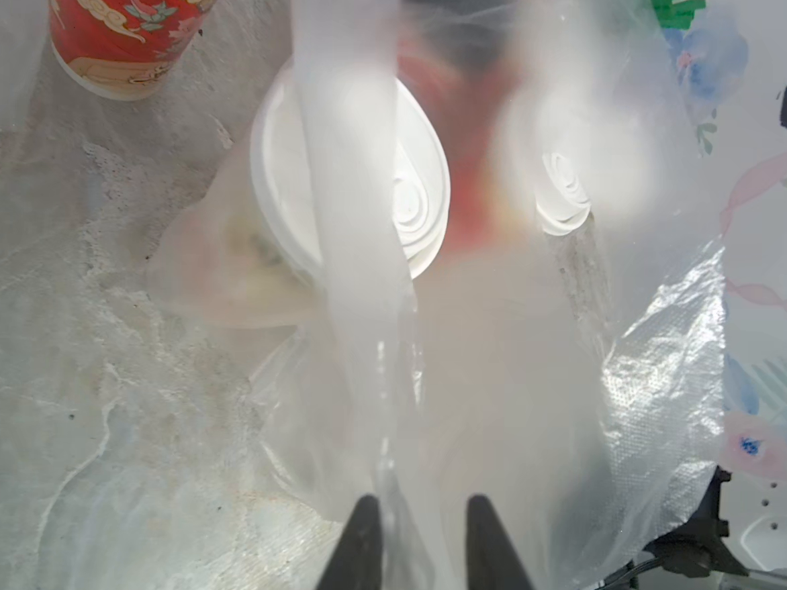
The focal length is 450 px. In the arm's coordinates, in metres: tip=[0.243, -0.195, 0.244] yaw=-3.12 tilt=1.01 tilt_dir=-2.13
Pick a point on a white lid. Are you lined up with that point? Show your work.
White lid: at (281, 167)
Where the gripper would land, going straight down: (168, 451)
Offset right in the picture ≈ -0.018 m (as if seen from straight overhead; perspective puts the point's pixel right of the landing spot)
Offset up in the picture ≈ 0.094 m
Picture right, in the arm's axes = (cos(yaw), sin(yaw)) = (cos(-3.12), sin(-3.12)) = (-1.000, -0.022)
Picture up, in the arm's axes = (-sin(yaw), cos(yaw)) = (0.022, -1.000)
Move = offset right · picture right + offset up · picture up = -0.018 · (-1.000, -0.022) + 0.094 · (0.022, -1.000) = (0.020, -0.094) m
Target = tip + move = (0.243, -0.195) + (0.020, -0.094) = (0.263, -0.289) m
Length of the move = √(0.020² + (-0.094)²) = 0.096 m
Lined up (within 0.02 m)? 0.096 ≥ 0.02, so no
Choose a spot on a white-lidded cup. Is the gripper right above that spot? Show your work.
White-lidded cup: at (258, 262)
Where the gripper would land, going straight down: (168, 451)
Offset right in the picture ≈ -0.009 m (as if seen from straight overhead; perspective puts the point's pixel right of the landing spot)
Offset up in the picture ≈ 0.072 m
Picture right, in the arm's axes = (cos(yaw), sin(yaw)) = (cos(-3.12), sin(-3.12)) = (-1.000, -0.022)
Picture up, in the arm's axes = (-sin(yaw), cos(yaw)) = (0.022, -1.000)
Move = offset right · picture right + offset up · picture up = -0.009 · (-1.000, -0.022) + 0.072 · (0.022, -1.000) = (0.011, -0.072) m
Target = tip + move = (0.243, -0.195) + (0.011, -0.072) = (0.254, -0.267) m
Length of the move = √(0.011² + (-0.072)²) = 0.073 m
Lined up (within 0.02 m)? 0.073 ≥ 0.02, so no
